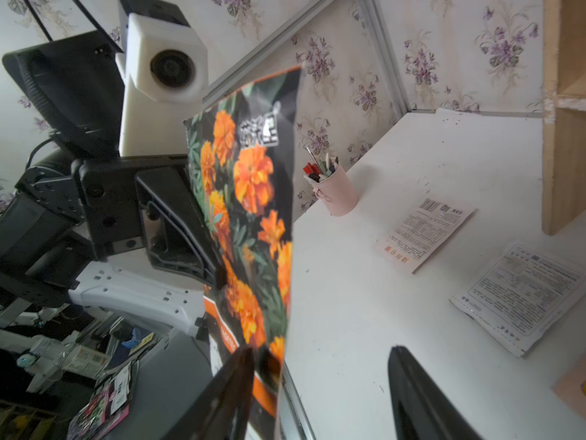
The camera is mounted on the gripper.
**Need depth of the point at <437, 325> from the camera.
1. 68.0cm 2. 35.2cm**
2

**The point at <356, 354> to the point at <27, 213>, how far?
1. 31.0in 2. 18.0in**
2

